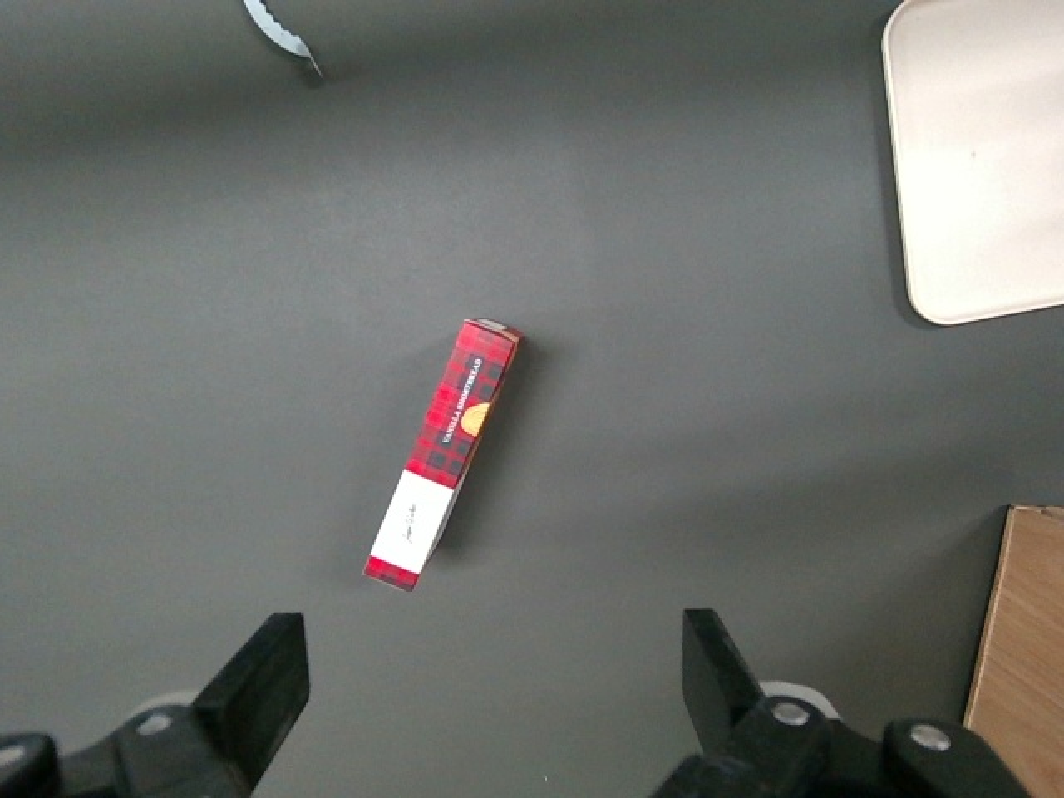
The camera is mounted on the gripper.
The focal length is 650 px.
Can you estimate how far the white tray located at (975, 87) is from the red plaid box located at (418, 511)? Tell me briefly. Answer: Somewhere around 546 mm.
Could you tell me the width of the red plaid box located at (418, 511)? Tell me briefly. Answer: Close to 42 mm.
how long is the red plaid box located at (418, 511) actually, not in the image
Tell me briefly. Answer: 220 mm or so.
